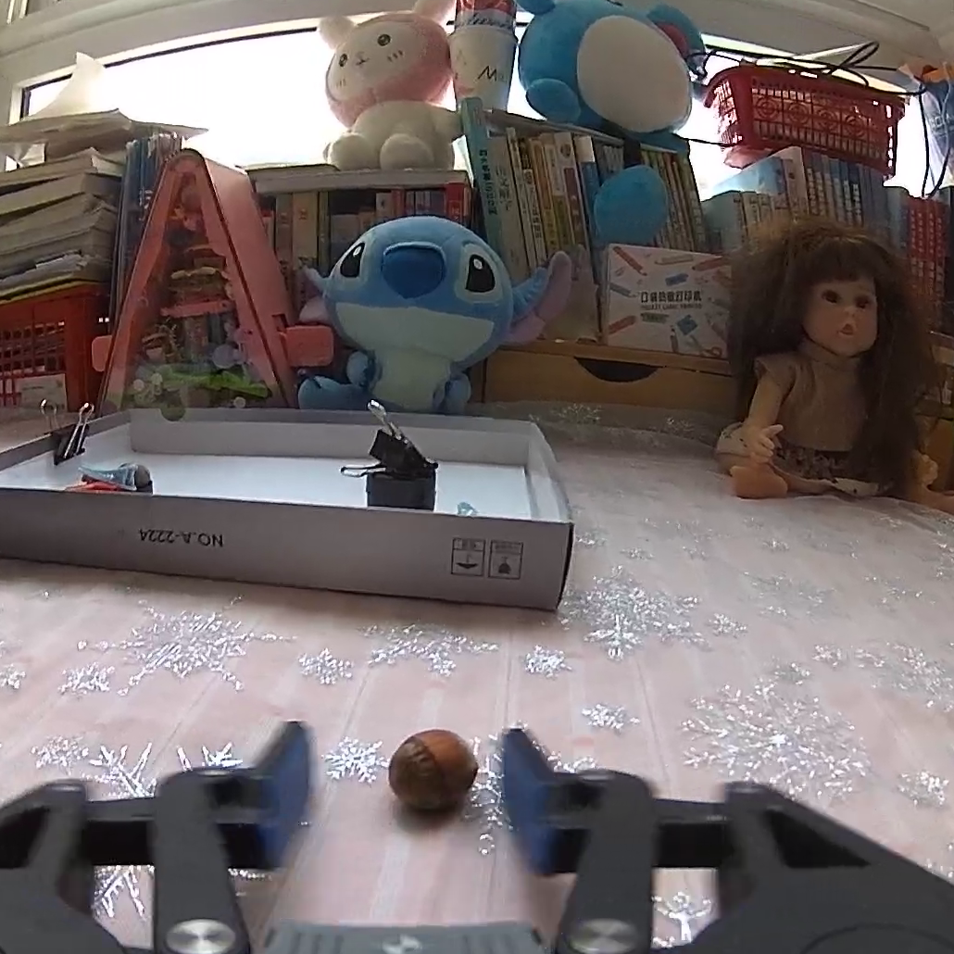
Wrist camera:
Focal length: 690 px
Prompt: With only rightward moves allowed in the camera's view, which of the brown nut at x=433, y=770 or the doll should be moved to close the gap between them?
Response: the brown nut

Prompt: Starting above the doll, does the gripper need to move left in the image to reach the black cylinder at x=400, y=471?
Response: yes

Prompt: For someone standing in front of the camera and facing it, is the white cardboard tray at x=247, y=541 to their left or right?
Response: right

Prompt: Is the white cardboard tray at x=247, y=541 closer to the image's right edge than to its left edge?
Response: no

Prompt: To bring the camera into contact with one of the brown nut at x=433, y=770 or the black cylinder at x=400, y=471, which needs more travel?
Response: the black cylinder

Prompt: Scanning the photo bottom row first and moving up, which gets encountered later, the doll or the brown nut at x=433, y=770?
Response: the doll

